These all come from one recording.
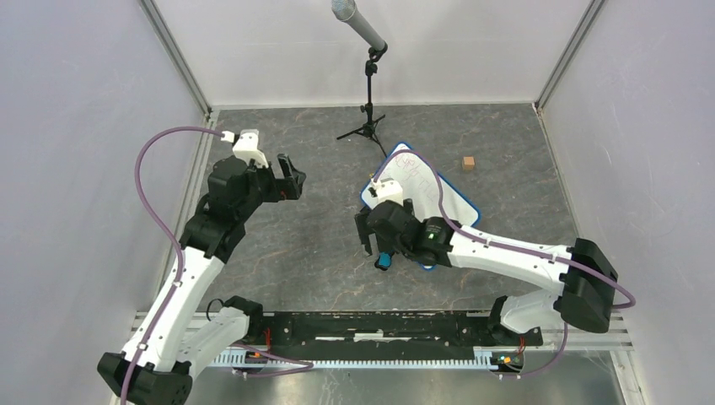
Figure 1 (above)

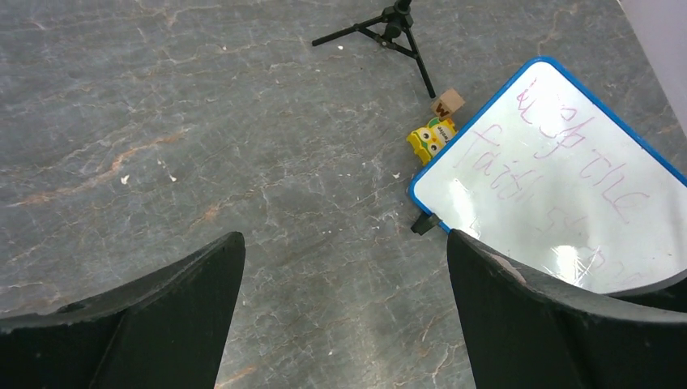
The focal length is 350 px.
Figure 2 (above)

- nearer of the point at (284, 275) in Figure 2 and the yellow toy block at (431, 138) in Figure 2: The point at (284, 275) in Figure 2.
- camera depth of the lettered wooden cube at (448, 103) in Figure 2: 19 inches.
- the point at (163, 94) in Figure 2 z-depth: 16 inches.
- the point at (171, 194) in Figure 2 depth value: 15 inches.
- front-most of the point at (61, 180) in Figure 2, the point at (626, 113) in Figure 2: The point at (61, 180) in Figure 2.
